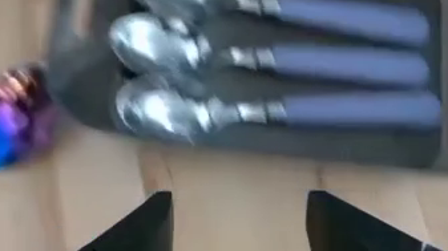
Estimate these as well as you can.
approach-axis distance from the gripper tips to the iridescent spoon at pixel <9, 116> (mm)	93
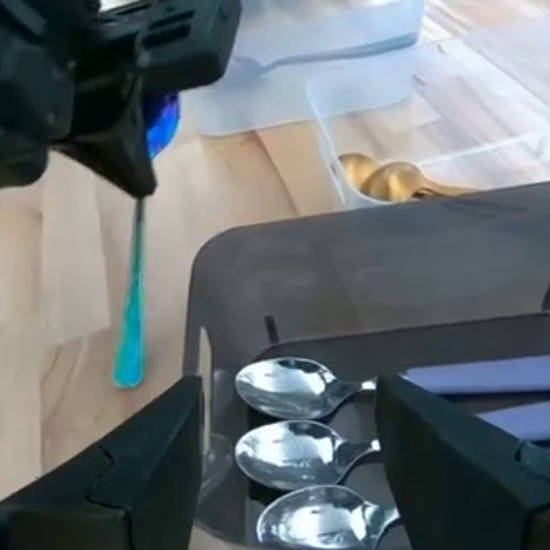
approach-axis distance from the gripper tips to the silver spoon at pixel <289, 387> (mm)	133
